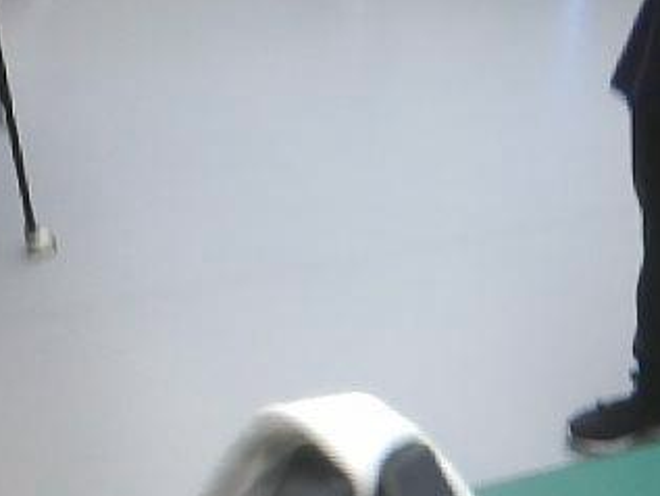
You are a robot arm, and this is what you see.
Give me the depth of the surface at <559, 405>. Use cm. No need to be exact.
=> 225 cm
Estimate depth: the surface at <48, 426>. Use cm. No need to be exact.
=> 222 cm
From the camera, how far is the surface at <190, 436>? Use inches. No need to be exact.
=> 86 in
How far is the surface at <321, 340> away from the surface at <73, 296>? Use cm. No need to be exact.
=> 66 cm
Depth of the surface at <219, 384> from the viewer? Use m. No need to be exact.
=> 2.34 m
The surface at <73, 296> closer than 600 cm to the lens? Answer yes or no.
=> yes
